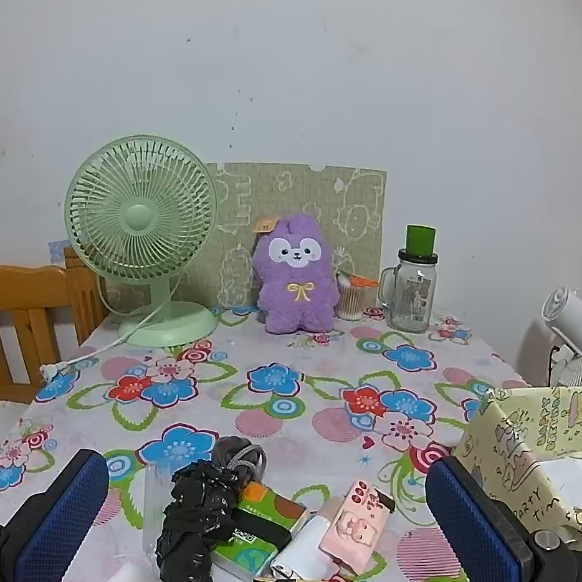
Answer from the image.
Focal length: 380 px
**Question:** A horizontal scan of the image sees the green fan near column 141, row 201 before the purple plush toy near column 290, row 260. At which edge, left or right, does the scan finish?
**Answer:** right

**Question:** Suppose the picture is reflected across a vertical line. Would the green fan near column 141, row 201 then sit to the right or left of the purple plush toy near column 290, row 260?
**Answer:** right

